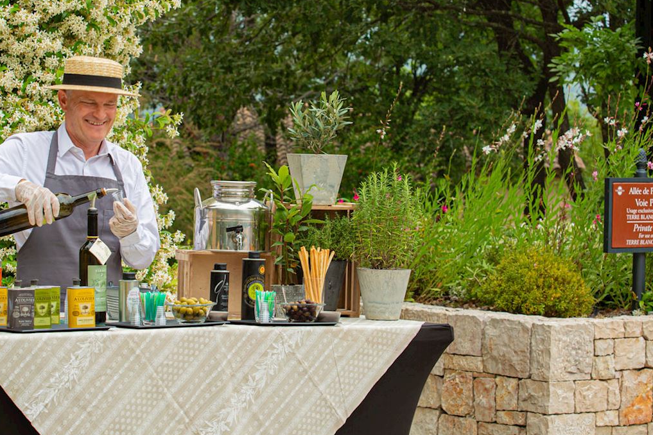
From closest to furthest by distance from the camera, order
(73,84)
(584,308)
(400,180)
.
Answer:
1. (73,84)
2. (400,180)
3. (584,308)

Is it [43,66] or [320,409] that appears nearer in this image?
[320,409]

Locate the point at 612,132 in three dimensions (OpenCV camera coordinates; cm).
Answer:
(215, -64, 1735)

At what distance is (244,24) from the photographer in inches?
1141

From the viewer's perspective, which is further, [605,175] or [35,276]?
[605,175]

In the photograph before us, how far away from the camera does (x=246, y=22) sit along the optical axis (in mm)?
28526

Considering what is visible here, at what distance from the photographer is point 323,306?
8623mm

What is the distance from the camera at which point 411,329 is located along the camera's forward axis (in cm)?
828

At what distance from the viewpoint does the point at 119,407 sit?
281 inches

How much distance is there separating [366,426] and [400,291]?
626 millimetres

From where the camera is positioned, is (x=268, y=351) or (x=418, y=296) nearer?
(x=268, y=351)

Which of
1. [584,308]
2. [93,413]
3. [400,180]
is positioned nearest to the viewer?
[93,413]

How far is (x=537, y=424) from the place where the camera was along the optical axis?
467 inches

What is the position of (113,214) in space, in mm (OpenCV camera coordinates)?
(-798, -11, 8619)

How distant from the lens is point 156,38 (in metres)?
26.5

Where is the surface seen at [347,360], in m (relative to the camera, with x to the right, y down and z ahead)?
(0.07, 0.50, 8.00)

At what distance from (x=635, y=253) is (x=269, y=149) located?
648 inches

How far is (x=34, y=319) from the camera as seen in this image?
23.2ft

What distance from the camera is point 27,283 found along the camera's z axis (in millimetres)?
8139

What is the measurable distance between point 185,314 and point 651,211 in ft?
19.1

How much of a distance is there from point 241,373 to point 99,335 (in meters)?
0.68

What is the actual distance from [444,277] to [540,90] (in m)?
12.3

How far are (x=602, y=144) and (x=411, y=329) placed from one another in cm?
697
